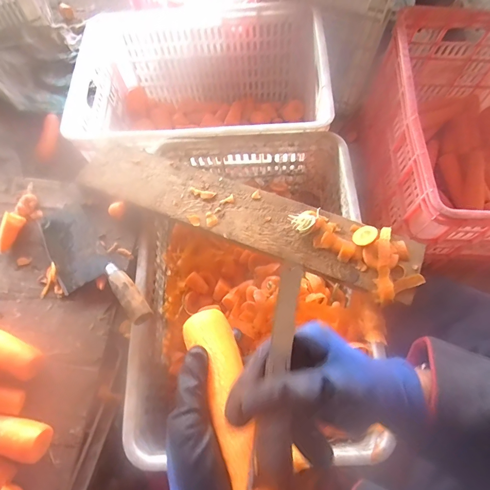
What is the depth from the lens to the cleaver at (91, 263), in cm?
52.8
